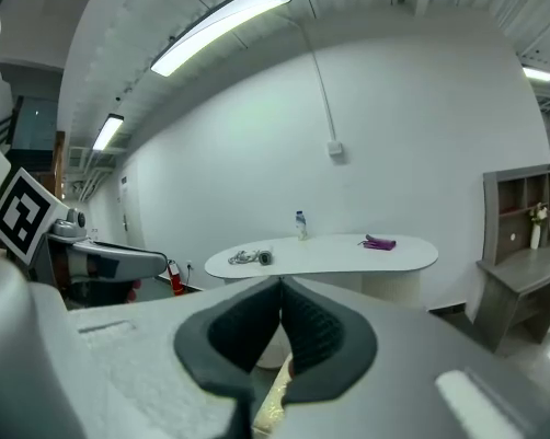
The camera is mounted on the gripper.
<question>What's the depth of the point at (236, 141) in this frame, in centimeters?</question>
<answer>Approx. 131.4 cm</answer>
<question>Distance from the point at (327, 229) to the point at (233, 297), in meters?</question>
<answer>Approx. 1.118 m</answer>
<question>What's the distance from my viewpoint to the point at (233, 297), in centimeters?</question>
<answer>Approx. 8.4 cm</answer>
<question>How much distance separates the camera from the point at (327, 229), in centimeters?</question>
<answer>Approx. 113.3 cm</answer>
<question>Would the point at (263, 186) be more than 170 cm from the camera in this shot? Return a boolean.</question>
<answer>False</answer>
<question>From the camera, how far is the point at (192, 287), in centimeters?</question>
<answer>Approx. 199.2 cm</answer>
